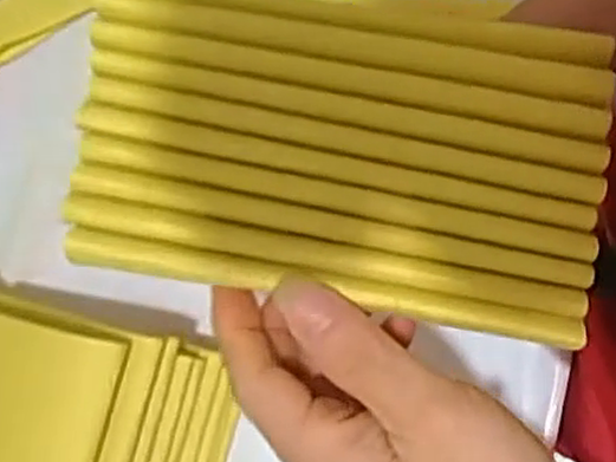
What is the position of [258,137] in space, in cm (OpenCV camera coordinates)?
(-1.3, -2.9, 26.5)

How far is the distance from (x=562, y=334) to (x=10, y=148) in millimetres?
372

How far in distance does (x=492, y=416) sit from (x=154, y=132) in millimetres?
129

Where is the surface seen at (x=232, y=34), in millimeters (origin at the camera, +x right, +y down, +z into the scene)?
(-21, -59, 263)

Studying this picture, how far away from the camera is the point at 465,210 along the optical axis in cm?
26.5

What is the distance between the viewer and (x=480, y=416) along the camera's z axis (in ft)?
0.77

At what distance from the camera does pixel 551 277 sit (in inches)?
10.36

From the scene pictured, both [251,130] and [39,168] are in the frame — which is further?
[39,168]

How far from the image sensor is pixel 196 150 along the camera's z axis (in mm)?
264

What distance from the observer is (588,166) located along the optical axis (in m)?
0.26

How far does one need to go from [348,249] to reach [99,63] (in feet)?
0.29

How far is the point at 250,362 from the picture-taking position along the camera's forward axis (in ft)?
0.87

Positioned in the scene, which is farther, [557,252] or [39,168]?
[39,168]

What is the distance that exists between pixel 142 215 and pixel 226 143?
0.03 meters

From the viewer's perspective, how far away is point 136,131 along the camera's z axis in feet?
0.86

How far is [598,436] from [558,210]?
0.764ft

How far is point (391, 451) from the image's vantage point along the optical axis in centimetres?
23.6

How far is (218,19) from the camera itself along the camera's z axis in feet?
0.86

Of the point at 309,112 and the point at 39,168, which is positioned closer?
the point at 309,112

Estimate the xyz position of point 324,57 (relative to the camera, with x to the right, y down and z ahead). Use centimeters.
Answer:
(0.6, -5.4, 26.3)

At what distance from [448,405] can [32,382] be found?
0.25 meters
